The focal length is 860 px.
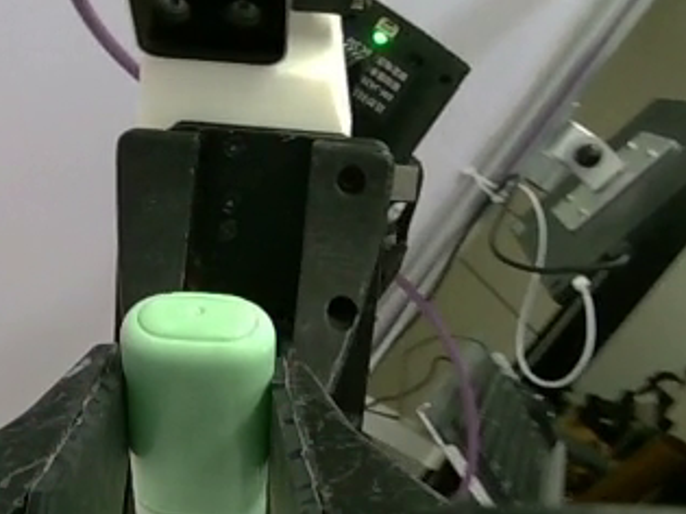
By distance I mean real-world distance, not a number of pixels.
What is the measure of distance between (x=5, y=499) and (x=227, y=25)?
0.166 m

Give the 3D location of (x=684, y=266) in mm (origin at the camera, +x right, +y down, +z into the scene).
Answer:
(1756, 55, 4686)

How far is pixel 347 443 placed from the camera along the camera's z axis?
0.101 m

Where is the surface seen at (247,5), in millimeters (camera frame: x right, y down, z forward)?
(-25, -63, 216)

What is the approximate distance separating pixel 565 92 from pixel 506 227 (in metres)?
0.131

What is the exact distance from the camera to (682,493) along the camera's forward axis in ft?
14.421

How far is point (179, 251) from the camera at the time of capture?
0.214m

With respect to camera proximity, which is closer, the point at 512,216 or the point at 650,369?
the point at 512,216

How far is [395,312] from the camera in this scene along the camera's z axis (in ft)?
2.775

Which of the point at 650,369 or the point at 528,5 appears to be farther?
the point at 650,369

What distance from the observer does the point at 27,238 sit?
28.38 inches

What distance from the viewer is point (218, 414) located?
4.89 inches

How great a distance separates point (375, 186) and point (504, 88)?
61.5 centimetres

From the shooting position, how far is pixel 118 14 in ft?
2.166

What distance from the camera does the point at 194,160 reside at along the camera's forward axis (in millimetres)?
218

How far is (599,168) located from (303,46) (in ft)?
2.099

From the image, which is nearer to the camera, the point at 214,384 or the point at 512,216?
the point at 214,384

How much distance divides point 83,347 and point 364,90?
56.9cm

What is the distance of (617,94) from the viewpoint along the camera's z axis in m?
3.878

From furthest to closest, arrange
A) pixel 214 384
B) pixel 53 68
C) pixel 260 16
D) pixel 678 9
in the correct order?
pixel 678 9 > pixel 53 68 > pixel 260 16 > pixel 214 384

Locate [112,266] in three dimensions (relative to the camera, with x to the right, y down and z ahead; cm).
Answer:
(-21.0, 0.9, 75.9)

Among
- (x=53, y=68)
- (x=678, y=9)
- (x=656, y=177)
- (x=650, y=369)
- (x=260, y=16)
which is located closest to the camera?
(x=260, y=16)

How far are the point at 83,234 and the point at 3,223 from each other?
7.0 cm
